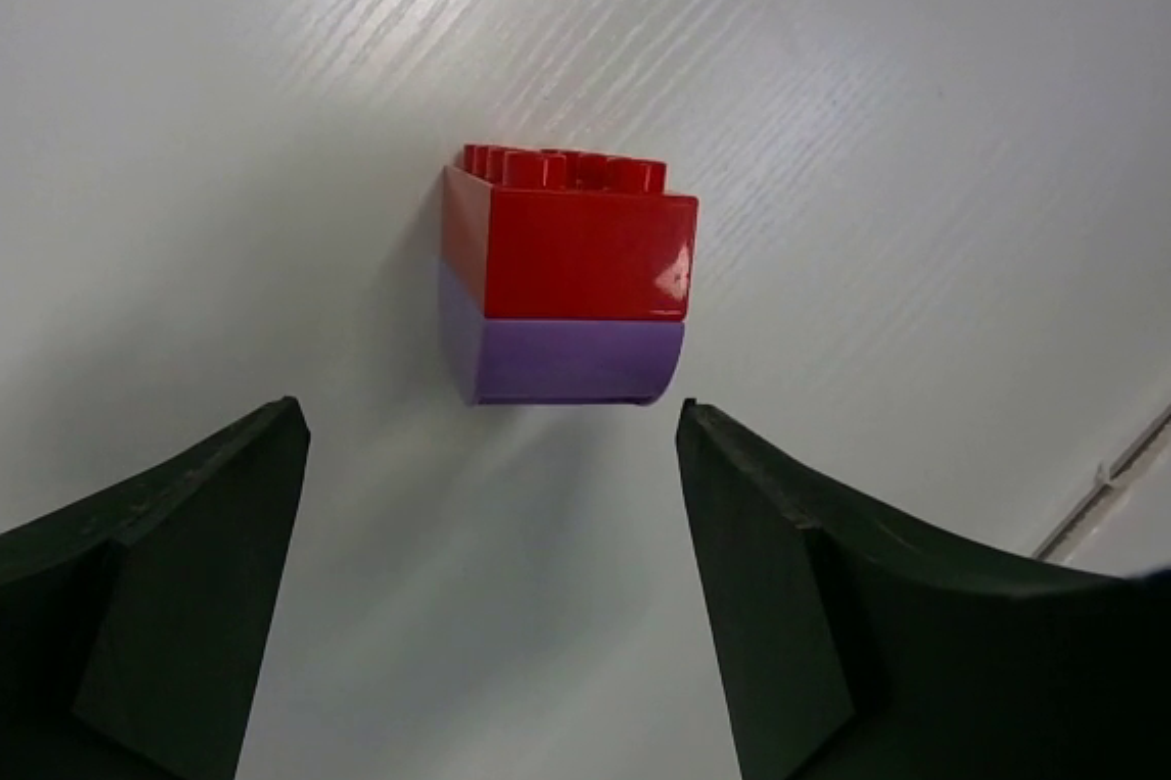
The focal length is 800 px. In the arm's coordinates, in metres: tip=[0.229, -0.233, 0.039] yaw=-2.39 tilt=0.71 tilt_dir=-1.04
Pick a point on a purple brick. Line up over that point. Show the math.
Purple brick: at (509, 362)
Spot straight below the gripper: (467, 376)
Error right in the image ≈ 0.000 m
Error up in the image ≈ 0.018 m
Image right, in the arm's axes = (cos(yaw), sin(yaw)) = (cos(-2.39), sin(-2.39)) = (-0.731, -0.683)
Image up, in the arm's axes = (-sin(yaw), cos(yaw)) = (0.683, -0.731)
Move = error right × image right + error up × image up = 0.000 × (-0.731, -0.683) + 0.018 × (0.683, -0.731) = (0.012, -0.013) m
Goal = tip + move = (0.229, -0.233) + (0.012, -0.013) = (0.241, -0.246) m
Length of the move = √(0.012² + (-0.013)²) = 0.018 m
Lined up before the move (within 0.02 m)? 0.018 < 0.02, so yes
